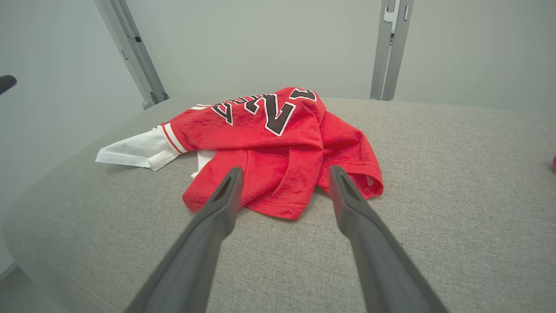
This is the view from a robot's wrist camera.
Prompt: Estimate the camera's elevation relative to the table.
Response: 21.1 cm.

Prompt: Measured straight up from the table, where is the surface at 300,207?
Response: 1.9 cm.

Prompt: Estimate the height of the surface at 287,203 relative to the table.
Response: 1.8 cm.

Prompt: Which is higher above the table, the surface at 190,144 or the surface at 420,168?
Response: The surface at 190,144.

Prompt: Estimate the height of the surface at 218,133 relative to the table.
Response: 4.6 cm.

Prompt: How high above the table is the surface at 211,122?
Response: 5.8 cm.

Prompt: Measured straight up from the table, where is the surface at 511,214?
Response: 0.0 cm.

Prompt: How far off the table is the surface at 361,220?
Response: 13.9 cm.

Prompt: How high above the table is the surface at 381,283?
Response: 14.0 cm.

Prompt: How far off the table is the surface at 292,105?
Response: 8.1 cm.

